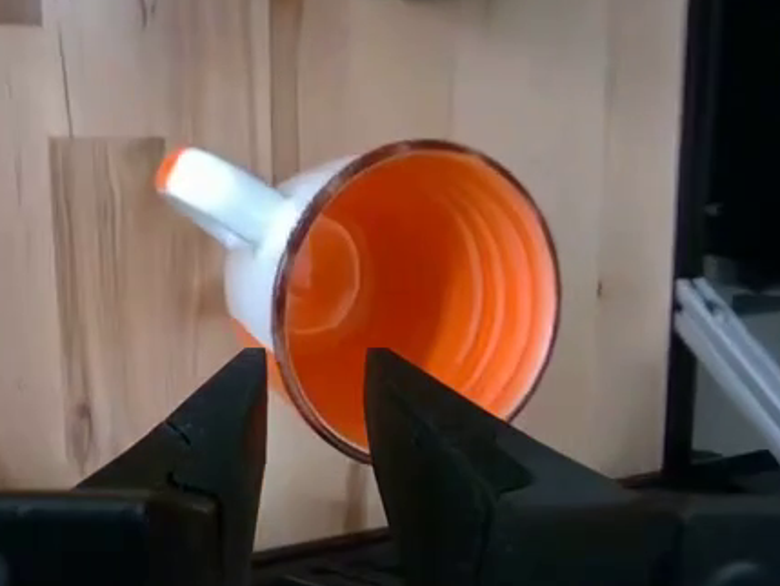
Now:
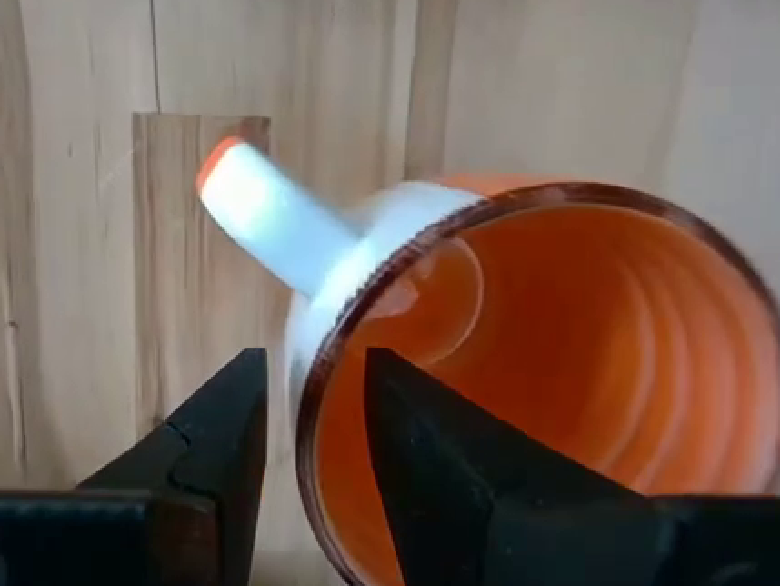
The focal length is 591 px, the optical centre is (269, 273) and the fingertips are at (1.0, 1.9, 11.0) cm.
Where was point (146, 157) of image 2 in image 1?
[62, 175]
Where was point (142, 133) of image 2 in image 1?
[58, 155]
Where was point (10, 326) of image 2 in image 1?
out of view
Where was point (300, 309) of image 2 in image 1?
[245, 261]
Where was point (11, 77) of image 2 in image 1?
out of view
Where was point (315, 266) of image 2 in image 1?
[259, 224]
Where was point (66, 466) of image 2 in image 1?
out of view
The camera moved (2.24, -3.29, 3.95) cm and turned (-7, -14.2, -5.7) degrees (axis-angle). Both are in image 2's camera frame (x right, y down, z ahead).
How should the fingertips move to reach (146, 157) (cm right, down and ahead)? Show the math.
Match in image 1: (62, 175)
Lens distortion: small
Corrected for the turn = (62, 175) rotated by (7, 14.2, 5.7) degrees = (226, 93)
Shift in x = 226 - 146 = 80 px
Pixels from centre = 226 - 269 = -43 px
Depth = (focal length * move right - pixels from centre * move ahead) / shift = (591 * 2.24 - (-43) * 3.95) / 80 = (1323.84 - (-169.85)) / 80 = 1493.69 / 80 = 18.7 cm
Right of the camera = (x - centre x) * depth / focal length = (146 - 269) * 18.7 / 591 = -3.9 cm
Down from the camera = (y - centre y) * depth / focal length = (157 - 273) * 18.7 / 591 = -3.7 cm
From the fingertips = (right, down, depth) - fingertips = (-3.9, -3.7, 18.7) - (1.0, 1.9, 11.0) = (-4.9, -5.6, 7.7) cm
Would closing now pinch that exact spot? no
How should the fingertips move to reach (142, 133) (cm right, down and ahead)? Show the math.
Match in image 1: (58, 155)
Lens distortion: small
Corrected for the turn = (58, 155) rotated by (7, 14.2, 5.7) degrees = (224, 73)
Shift in x = 224 - 142 = 82 px
Pixels from centre = 224 - 269 = -45 px
Depth = (focal length * move right - pixels from centre * move ahead) / shift = (591 * 2.24 - (-45) * 3.95) / 82 = (1323.84 - (-177.75)) / 82 = 1501.59 / 82 = 18.3 cm
Right of the camera = (x - centre x) * depth / focal length = (142 - 269) * 18.3 / 591 = -3.9 cm
Down from the camera = (y - centre y) * depth / focal length = (133 - 273) * 18.3 / 591 = -4.3 cm
From the fingertips = (right, down, depth) - fingertips = (-3.9, -4.3, 18.3) - (1.0, 1.9, 11.0) = (-4.9, -6.2, 7.3) cm
Would closing now pinch that exact spot? no
